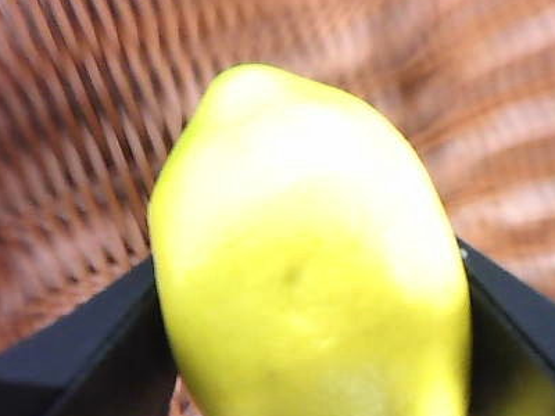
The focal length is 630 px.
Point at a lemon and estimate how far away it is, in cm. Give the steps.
Pixel: (314, 273)
Edge pixels: (154, 261), (462, 261)
Span in the image = 462 − 154 = 308 px
True span ≈ 4.9 cm
Distance from the camera = focal length × true span / span in the image = 630 × 4.9 / 308 = 10.0 cm
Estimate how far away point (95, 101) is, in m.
0.17
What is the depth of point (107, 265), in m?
0.17
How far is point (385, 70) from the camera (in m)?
0.18
